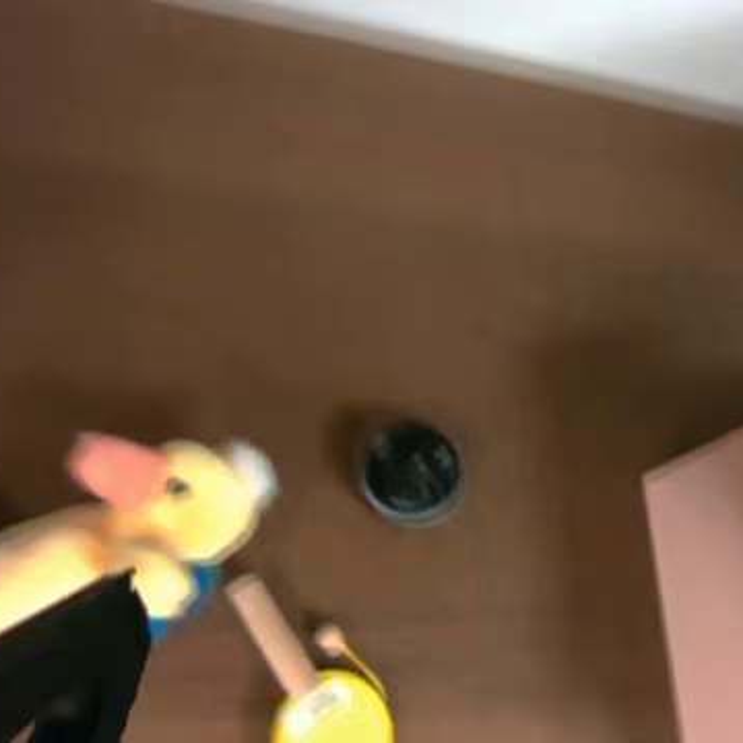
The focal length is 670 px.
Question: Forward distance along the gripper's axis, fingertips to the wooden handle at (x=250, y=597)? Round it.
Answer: ~6 inches

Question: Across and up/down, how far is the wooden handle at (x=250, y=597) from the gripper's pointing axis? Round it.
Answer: left 4 inches, down 6 inches

